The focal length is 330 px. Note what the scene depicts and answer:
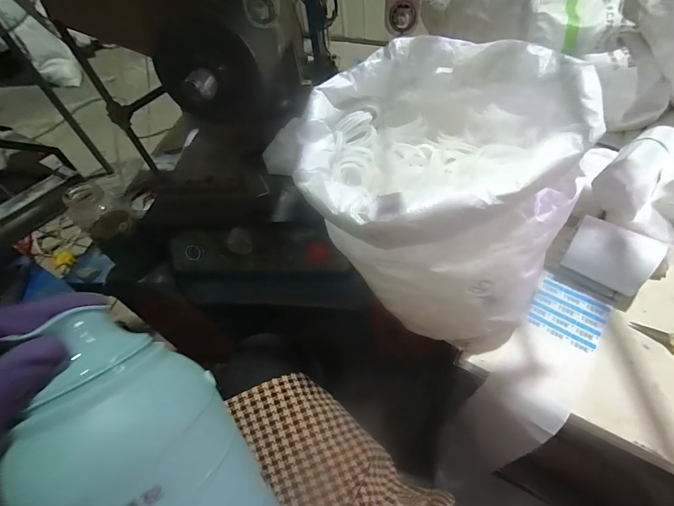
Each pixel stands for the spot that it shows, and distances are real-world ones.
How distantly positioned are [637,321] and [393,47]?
0.573 m

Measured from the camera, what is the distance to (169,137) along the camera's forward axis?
105.0 cm

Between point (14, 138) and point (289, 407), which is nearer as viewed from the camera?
point (289, 407)

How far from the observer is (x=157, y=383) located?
0.264 meters

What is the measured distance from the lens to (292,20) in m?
0.636

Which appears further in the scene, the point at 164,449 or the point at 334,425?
the point at 334,425

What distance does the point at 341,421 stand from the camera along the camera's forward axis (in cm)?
46.6

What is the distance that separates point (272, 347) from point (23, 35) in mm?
2539

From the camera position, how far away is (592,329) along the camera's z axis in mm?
497

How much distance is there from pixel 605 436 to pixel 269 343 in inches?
19.83

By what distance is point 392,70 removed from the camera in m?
0.534

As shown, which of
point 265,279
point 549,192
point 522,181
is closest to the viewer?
point 522,181

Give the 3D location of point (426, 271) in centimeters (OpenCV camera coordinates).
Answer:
(11.5, 2.5, 41.4)

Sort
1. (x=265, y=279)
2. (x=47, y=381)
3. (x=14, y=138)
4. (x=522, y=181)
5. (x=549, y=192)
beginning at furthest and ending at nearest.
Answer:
(x=14, y=138) > (x=265, y=279) > (x=549, y=192) > (x=522, y=181) > (x=47, y=381)

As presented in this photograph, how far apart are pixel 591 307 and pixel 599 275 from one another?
0.186ft

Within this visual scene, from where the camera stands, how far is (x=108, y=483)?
0.220m

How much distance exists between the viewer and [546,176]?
1.206 ft

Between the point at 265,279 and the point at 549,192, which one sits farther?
the point at 265,279

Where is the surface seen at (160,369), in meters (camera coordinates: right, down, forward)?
(-0.143, 0.096, 0.276)

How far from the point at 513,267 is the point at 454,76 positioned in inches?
12.52

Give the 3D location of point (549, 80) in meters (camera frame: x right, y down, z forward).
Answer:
(0.280, -0.225, 0.434)

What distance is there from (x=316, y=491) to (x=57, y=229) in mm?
1839

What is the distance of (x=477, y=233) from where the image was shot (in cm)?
37.3
